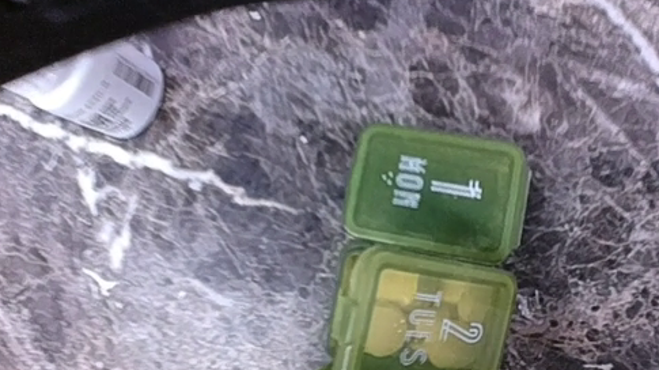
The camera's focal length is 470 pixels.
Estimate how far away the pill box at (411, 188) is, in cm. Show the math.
Real span: about 4.1 cm
Edge pixels: (351, 178), (524, 207)
Span in pixels = sqrt((524 - 351)^2 + (207 - 178)^2) = 175 px
Distance from the camera = focal length * real span / span in pixels = 470 * 4.1 / 175 = 11.0 cm
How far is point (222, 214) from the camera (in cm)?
14.1
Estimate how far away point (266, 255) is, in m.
0.136
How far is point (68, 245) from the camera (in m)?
0.152
